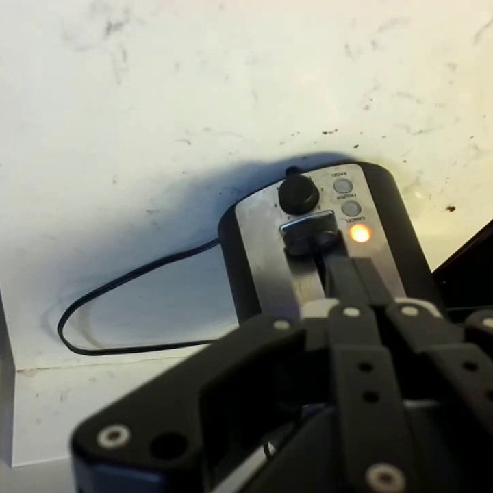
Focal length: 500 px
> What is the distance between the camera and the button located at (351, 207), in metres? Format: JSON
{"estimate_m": 0.333}
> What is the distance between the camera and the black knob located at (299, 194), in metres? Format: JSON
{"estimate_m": 0.331}
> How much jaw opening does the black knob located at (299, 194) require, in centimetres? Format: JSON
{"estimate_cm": 2.7}
